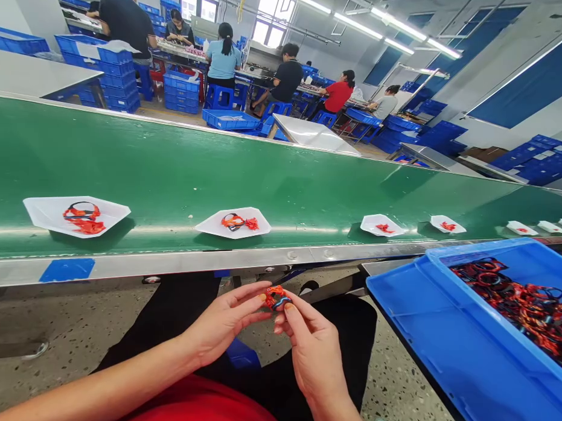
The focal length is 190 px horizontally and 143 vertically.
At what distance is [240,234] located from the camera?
1.126ft

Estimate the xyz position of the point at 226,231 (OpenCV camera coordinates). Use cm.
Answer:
(-10.1, 5.2, 33.3)

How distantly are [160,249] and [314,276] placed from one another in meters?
1.078

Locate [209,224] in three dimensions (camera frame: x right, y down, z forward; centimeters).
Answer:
(-12.6, 3.2, 31.8)

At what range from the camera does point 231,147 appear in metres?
0.641

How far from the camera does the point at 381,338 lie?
427 mm

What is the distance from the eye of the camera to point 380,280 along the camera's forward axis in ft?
1.131

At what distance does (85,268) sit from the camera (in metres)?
0.216

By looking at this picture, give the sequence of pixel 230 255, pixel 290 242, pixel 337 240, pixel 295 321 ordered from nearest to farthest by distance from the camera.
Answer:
pixel 295 321, pixel 230 255, pixel 290 242, pixel 337 240

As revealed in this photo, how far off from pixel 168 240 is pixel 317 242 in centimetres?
28.3

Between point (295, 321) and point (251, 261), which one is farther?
point (251, 261)

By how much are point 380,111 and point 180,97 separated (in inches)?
140.10

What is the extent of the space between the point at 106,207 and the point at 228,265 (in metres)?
0.240

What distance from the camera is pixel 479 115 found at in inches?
262.02

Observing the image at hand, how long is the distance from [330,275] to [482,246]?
40.37 inches

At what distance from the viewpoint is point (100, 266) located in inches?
8.82

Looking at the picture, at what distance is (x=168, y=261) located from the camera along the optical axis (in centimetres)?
26.3

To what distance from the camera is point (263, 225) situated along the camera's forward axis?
1.185 feet

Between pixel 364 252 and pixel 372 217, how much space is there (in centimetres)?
14.9

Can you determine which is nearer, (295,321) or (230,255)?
(295,321)

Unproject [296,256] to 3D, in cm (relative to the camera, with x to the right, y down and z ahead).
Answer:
(2.7, 11.0, 34.8)

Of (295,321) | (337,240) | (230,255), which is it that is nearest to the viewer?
(295,321)
